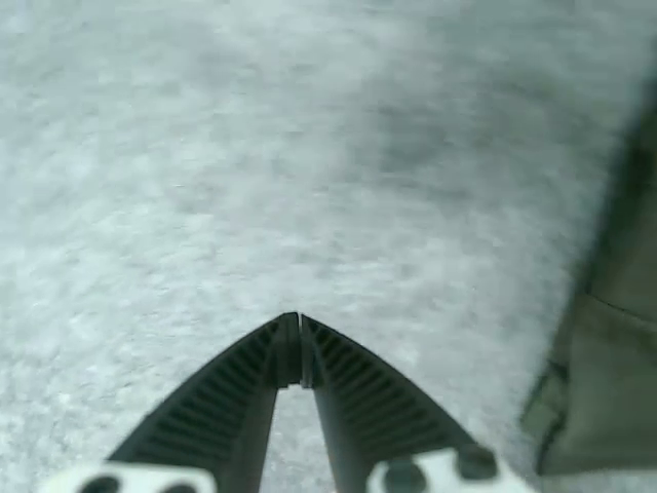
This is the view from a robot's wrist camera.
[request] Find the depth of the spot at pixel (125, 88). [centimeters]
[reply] Roughly 18.0 cm from the viewpoint.
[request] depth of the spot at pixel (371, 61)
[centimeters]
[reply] Looks like 17.6 cm.
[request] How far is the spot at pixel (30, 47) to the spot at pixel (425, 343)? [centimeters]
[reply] Estimated: 20.1 cm.
